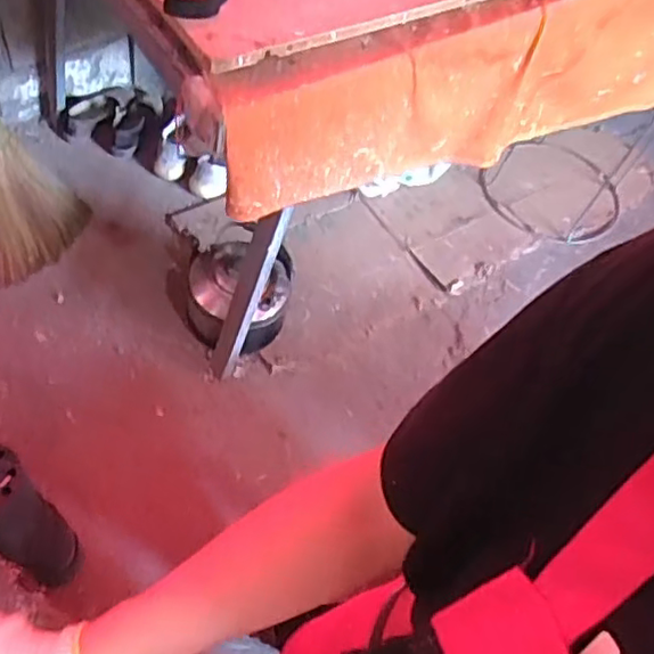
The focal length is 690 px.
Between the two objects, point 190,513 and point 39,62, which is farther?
point 39,62

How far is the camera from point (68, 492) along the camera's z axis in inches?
55.18

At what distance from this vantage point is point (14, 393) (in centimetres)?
147.9

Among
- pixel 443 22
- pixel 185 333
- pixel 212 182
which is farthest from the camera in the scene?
pixel 212 182

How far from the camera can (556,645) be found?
0.267 metres

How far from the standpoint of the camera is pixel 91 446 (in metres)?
1.463

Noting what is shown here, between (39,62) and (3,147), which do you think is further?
(39,62)

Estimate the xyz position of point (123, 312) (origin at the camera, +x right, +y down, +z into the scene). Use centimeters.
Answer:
(-51.1, -3.5, 164.6)

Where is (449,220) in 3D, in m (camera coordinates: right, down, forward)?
(0.329, -0.300, 2.057)

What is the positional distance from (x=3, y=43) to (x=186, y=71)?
110.8 cm

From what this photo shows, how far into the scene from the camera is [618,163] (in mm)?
2233

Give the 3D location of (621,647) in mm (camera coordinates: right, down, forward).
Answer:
(98, 111, 251)

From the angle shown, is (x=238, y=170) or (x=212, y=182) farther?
(x=212, y=182)

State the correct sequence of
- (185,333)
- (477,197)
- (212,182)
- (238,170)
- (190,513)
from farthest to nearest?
(477,197), (212,182), (185,333), (190,513), (238,170)

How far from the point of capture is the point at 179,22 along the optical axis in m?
0.874

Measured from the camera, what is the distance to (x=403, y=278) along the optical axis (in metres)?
1.842

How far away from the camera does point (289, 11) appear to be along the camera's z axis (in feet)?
3.034

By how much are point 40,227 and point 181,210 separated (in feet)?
1.233

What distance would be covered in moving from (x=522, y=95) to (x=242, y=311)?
0.657 metres

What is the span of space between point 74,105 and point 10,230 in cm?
52.3

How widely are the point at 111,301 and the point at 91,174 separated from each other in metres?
0.431

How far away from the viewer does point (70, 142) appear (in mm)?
1879

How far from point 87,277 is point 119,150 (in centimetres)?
44.0
